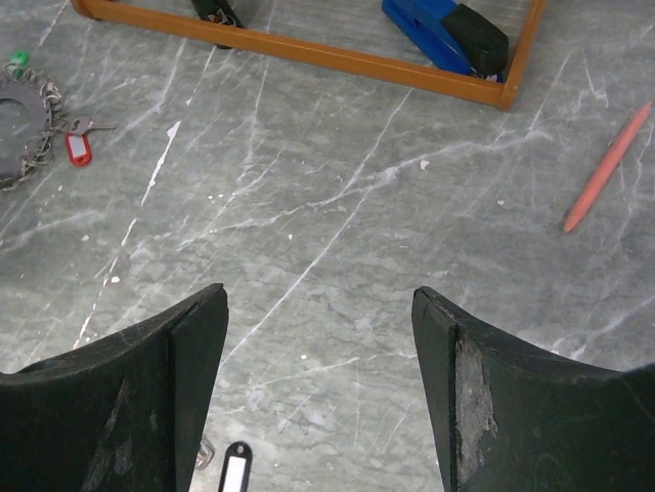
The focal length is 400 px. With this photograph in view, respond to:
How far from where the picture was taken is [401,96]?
397 millimetres

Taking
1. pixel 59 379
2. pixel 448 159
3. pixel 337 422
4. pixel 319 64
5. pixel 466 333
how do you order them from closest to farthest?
pixel 59 379
pixel 466 333
pixel 337 422
pixel 448 159
pixel 319 64

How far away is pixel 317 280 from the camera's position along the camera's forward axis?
0.362 meters

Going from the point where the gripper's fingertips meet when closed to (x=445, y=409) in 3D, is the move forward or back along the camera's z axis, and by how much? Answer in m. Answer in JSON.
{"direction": "back", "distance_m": 0.043}

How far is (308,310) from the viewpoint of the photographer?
14.00 inches

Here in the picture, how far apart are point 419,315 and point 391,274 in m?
0.218

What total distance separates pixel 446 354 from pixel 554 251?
0.931 ft

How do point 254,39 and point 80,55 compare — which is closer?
point 254,39

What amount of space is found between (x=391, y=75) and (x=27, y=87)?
16.79 inches

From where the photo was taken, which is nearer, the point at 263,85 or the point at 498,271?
the point at 498,271

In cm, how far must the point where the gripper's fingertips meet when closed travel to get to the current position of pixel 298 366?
21.6

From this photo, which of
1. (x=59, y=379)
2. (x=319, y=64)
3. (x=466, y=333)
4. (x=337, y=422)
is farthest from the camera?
(x=319, y=64)

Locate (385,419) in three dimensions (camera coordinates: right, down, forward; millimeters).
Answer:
(41, 142, 324)

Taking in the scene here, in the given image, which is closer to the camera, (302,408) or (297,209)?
(302,408)

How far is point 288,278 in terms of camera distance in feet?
1.200

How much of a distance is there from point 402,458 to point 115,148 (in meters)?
0.414

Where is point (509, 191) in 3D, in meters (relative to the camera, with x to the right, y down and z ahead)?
(0.155, -0.046, 0.358)

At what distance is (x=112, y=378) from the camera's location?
7.4 cm

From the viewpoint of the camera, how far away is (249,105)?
42.0 cm

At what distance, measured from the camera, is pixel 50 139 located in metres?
0.446

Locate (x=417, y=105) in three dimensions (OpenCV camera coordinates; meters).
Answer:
(0.080, -0.135, 0.393)

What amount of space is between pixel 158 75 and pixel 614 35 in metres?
0.471

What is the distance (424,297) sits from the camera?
0.130m

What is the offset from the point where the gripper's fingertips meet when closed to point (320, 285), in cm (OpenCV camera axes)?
(-1.0, 2.1, 21.0)

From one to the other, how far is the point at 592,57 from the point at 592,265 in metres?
0.204

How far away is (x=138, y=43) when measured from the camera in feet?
1.521

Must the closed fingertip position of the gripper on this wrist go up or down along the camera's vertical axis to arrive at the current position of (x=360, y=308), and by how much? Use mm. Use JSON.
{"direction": "down", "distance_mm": 39}
